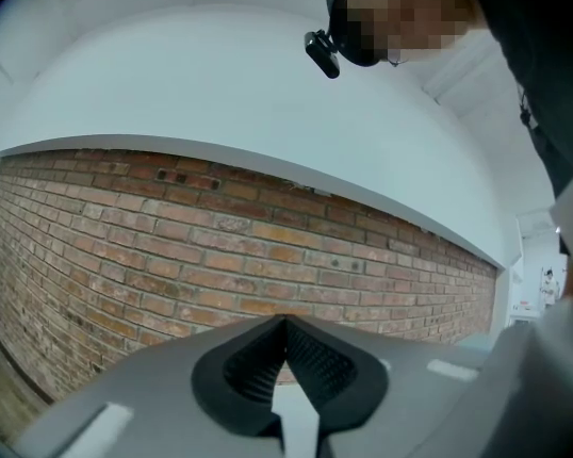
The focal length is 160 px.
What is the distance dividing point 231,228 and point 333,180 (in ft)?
1.07

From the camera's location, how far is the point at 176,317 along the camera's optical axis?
1.210 ft

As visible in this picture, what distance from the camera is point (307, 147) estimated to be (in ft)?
1.34

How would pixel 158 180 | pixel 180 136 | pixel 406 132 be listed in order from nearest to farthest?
pixel 180 136, pixel 158 180, pixel 406 132

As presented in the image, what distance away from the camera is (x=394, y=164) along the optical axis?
0.49 metres

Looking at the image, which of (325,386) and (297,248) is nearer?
(325,386)

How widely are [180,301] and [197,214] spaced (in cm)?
26.0

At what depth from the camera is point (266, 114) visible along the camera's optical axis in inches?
15.80

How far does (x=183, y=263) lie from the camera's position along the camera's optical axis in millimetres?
408

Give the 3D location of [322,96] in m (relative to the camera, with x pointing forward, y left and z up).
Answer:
(0.472, -0.124, 0.468)

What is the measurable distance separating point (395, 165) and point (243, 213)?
54.9 cm

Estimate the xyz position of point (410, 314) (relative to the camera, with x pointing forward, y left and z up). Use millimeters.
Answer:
(561, -564, -382)

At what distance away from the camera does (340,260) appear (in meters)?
0.52

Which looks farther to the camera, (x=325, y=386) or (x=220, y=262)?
(x=220, y=262)

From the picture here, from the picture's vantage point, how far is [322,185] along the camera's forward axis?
476mm

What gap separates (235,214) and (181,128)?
0.28 m

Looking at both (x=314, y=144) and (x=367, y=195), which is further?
(x=367, y=195)

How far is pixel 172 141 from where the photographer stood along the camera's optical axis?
1.131ft

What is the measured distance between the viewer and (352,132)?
1.527ft

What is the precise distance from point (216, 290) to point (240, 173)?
0.37 metres

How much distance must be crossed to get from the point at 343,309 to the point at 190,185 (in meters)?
0.65

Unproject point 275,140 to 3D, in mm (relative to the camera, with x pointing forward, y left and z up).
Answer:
(391, 29, 232)

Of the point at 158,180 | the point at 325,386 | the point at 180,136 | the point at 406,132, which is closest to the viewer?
the point at 325,386
